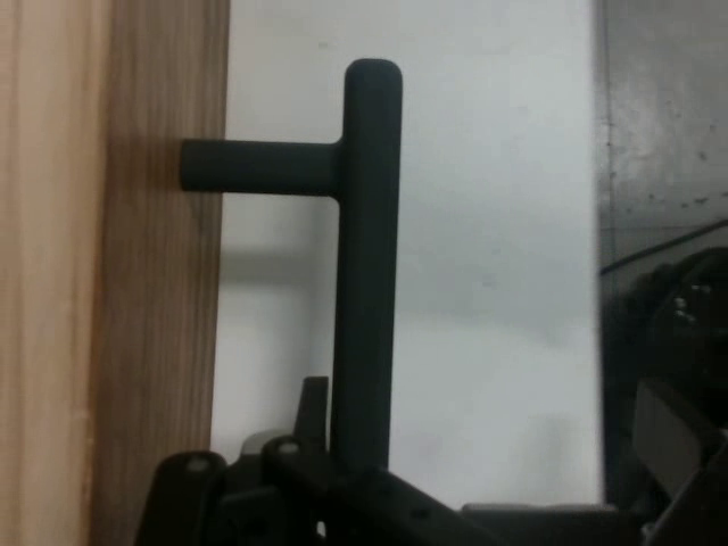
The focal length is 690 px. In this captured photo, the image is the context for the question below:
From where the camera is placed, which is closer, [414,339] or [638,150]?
[414,339]

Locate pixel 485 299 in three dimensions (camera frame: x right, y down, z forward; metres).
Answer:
(0.044, 0.010, 0.253)

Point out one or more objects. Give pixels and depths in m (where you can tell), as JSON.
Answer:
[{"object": "short post", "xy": [257, 166], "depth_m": 0.150}, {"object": "black drawer handle", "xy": [370, 283]}]

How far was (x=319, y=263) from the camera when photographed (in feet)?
0.83

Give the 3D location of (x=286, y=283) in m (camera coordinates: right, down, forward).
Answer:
(-0.029, 0.004, 0.254)

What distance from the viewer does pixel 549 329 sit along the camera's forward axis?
25.3 cm

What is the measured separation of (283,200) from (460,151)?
6.8 cm

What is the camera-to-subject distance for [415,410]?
0.830ft

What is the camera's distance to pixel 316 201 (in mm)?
255

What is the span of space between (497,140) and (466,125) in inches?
0.50

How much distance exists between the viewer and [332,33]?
0.26 m

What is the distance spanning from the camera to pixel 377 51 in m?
0.26

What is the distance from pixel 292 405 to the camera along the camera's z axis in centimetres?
25.3

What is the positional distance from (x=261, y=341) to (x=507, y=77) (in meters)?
0.13

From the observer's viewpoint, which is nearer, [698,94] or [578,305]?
[578,305]

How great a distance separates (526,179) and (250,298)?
4.36 inches

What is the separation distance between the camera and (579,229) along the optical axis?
0.834 feet
